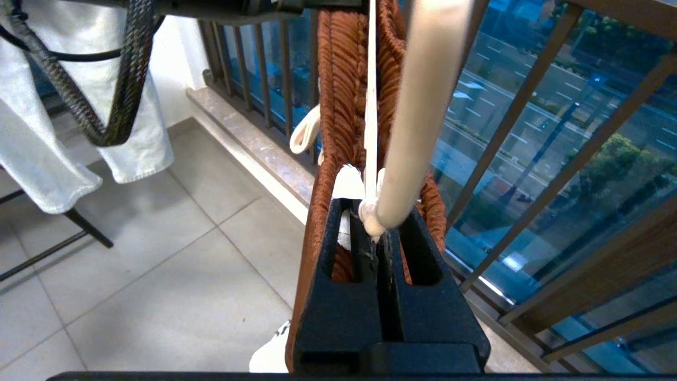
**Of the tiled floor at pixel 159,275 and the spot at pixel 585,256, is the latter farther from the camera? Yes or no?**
no

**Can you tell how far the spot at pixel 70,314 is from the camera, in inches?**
Roughly 48.3 in from the viewpoint.

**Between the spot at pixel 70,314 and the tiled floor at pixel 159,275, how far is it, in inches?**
Just about 12.4 in.

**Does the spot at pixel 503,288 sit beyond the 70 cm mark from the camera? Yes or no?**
yes

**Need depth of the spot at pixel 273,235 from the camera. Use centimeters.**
145.7 cm or so.

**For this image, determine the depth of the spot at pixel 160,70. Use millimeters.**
Somewhere near 1438 mm.

